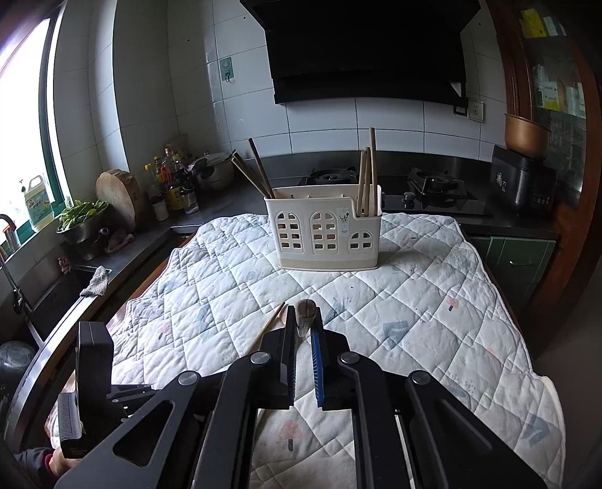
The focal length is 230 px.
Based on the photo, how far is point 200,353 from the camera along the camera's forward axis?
296 mm

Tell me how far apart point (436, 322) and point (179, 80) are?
156.1 centimetres

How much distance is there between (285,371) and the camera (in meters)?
0.073

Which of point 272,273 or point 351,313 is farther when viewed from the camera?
point 272,273

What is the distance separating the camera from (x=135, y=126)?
774mm

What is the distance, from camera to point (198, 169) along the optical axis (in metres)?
0.873

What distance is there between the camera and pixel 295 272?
1.446 feet

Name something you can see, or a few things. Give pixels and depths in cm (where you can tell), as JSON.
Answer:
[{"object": "gas stove", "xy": [433, 188], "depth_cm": 75.0}, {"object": "cutting board", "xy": [119, 198], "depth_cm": 70.6}, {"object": "black cooker", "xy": [523, 184]}, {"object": "quilted cloth", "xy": [433, 293], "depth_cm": 34.1}]

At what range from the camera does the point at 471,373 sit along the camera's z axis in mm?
209

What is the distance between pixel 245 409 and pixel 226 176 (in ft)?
3.733

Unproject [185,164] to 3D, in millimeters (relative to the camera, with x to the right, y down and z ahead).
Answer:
(-612, -492, 1059)

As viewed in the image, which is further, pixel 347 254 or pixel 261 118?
pixel 261 118

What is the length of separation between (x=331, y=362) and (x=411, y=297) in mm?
317

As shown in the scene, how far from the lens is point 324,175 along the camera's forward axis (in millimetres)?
914

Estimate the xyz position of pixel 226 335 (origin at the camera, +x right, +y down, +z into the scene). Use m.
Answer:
(-0.111, 0.120, 0.326)

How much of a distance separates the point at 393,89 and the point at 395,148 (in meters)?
0.299

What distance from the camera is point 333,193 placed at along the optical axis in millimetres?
408

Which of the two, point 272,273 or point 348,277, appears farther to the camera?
point 272,273
